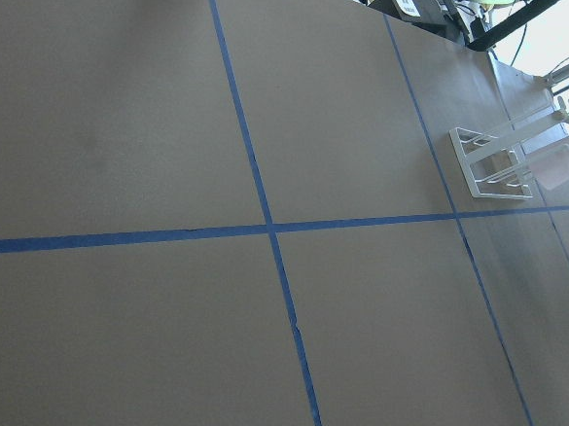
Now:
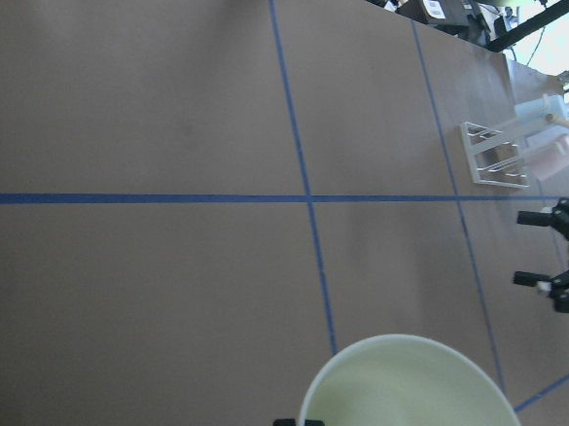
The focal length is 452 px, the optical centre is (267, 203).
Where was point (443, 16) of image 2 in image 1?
[417, 13]
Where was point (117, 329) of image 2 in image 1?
out of view
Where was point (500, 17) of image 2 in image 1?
[476, 18]
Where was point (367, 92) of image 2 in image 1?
[338, 94]
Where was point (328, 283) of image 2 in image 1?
[302, 343]
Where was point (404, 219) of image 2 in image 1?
[396, 246]
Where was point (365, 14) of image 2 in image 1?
[328, 2]
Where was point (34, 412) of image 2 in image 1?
out of view
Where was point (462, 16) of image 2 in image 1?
[438, 14]
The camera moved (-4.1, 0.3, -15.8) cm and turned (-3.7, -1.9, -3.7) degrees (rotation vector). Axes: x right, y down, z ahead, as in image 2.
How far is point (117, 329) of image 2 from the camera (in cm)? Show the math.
Match in image 1: out of view, so can't triangulate
Estimated depth ≈ 43.3 cm
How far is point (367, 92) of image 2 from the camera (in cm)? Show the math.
Match in image 1: (338, 94)
Lens distortion: small
With the camera's turn undone = (338, 94) rotated by (3.7, 1.9, 3.7) degrees = (363, 67)
Disparity in y = 67 - 92 = -25 px
Pixels from centre = 67 - 203 = -136 px
Depth = (focal length * move down - pixels from centre * move ahead) / disparity = (452 * 0.3 - (-136) * (-15.8)) / (-25) = (135.6 - 2148.8) / (-25) = -2013.2 / (-25) = 80.5 cm
